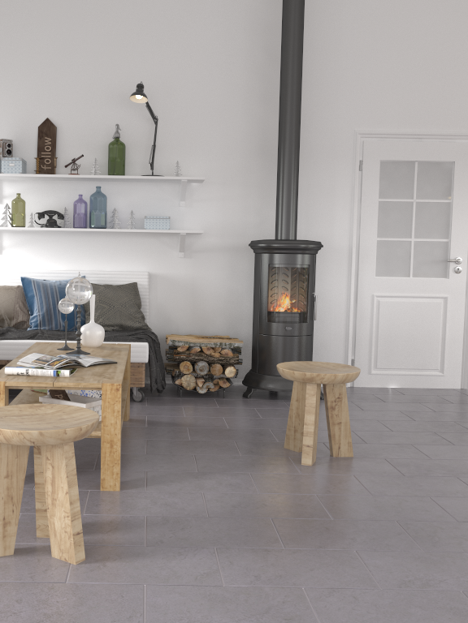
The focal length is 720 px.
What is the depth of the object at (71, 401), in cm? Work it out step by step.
Edges: (39, 397), (101, 415)
Physical size ~ 30.6 cm
Apparent size = sqrt((101 - 39)**2 + (415 - 397)**2) = 65 px
Depth = focal length * physical size / apparent size = 720 * 30.6 / 65 = 339.0 cm
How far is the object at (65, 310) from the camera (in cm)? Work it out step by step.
Edges: (65, 297), (64, 351)
Physical size ~ 31.9 cm
Apparent size = sqrt((65 - 64)**2 + (351 - 297)**2) = 54 px
Depth = focal length * physical size / apparent size = 720 * 31.9 / 54 = 425.3 cm
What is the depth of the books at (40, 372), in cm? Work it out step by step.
Edges: (4, 370), (73, 373)
Physical size ~ 32.8 cm
Apparent size = sqrt((73 - 4)**2 + (373 - 370)**2) = 69 px
Depth = focal length * physical size / apparent size = 720 * 32.8 / 69 = 342.3 cm
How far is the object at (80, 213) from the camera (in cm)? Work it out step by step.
Edges: (80, 194), (80, 228)
Physical size ~ 27.1 cm
Apparent size = 228 - 194 = 34 px
Depth = focal length * physical size / apparent size = 720 * 27.1 / 34 = 573.9 cm
